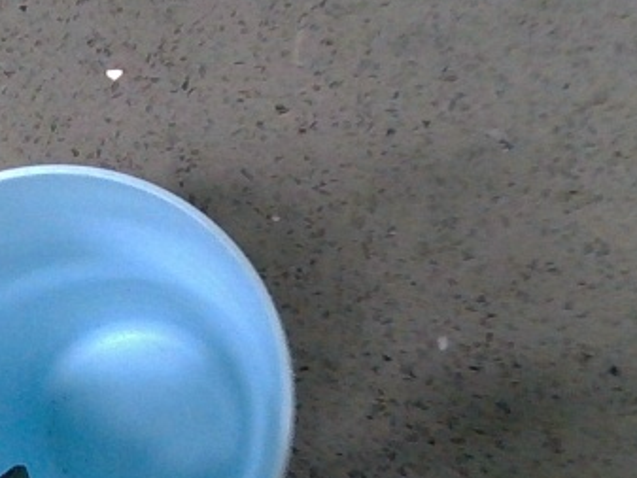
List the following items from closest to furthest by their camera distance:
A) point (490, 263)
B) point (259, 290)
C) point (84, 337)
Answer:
point (259, 290)
point (84, 337)
point (490, 263)

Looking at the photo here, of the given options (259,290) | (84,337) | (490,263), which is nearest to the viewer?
(259,290)

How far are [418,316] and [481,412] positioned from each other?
30mm

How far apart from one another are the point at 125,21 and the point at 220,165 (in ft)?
0.171

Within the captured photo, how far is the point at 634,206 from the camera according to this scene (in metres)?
0.213

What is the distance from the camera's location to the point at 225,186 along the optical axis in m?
0.207

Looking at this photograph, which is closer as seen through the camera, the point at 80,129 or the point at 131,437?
the point at 131,437

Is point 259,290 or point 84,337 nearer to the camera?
point 259,290

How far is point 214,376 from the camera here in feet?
0.621

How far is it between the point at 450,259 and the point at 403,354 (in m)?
0.029

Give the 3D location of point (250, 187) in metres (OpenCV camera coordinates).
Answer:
(-0.019, -0.014, 0.208)

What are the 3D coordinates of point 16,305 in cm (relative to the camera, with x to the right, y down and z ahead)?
(-6.3, 1.4, 15.2)

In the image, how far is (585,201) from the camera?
8.38 inches

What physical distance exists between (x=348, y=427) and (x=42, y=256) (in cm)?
9.0

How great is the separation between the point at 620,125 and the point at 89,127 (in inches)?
5.84

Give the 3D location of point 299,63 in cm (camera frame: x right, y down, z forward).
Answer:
(-0.6, -4.9, 22.0)

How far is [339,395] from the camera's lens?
0.193 metres

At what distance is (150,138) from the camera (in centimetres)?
21.0

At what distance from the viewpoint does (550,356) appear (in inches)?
7.85

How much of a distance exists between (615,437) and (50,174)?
15.4 centimetres

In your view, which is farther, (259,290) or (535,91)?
(535,91)

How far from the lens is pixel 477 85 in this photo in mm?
221

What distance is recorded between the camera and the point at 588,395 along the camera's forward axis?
0.647 feet
